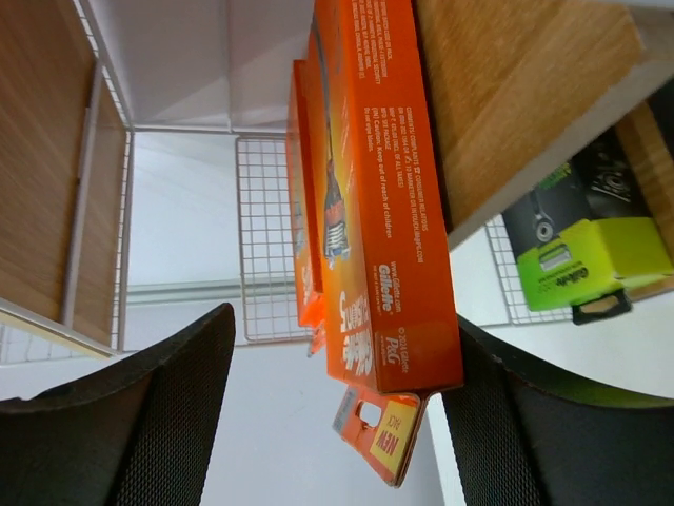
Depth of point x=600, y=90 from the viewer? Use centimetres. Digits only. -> 7
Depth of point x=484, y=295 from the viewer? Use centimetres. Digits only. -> 55
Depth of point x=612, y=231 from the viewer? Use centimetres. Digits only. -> 29
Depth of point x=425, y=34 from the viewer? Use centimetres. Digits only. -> 13
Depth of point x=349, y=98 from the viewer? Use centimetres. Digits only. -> 13
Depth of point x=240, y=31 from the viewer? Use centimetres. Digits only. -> 28
